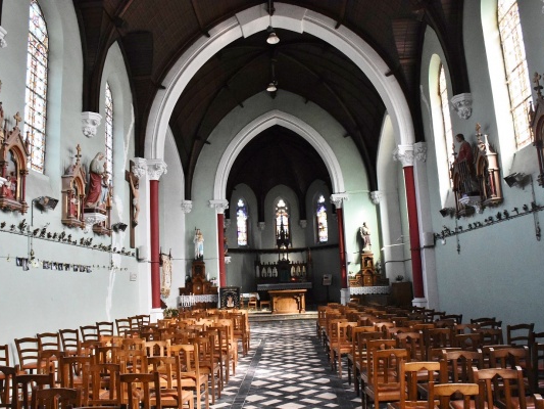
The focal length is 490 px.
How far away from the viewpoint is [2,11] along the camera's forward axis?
825 cm

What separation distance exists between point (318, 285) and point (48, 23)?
78.9ft

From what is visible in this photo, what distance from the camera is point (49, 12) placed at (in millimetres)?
10503

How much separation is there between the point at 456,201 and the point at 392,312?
308cm

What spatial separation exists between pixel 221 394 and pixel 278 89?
1783 cm

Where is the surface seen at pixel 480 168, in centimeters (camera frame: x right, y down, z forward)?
(436, -76, 1049)

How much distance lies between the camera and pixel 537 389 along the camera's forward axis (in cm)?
517

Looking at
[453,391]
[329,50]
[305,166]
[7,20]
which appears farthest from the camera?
[305,166]

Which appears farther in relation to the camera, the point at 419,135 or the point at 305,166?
the point at 305,166

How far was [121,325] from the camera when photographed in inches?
482

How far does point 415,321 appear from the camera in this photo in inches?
345

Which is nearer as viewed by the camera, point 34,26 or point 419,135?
point 34,26

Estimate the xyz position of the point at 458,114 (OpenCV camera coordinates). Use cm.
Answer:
(424, -205, 1137)

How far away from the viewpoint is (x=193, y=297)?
20790 millimetres

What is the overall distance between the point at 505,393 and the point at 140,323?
1012 cm

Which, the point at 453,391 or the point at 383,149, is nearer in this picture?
the point at 453,391

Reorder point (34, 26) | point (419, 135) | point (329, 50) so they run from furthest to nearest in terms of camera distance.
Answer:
point (329, 50) → point (419, 135) → point (34, 26)

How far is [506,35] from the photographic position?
10.0 meters

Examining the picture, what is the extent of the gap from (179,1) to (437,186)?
906cm

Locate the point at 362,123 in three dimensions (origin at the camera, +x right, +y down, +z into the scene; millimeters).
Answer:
(3984, -3563, 21855)

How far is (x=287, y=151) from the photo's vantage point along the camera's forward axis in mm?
31461

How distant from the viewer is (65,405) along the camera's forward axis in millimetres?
3482

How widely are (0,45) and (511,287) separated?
10.1 metres
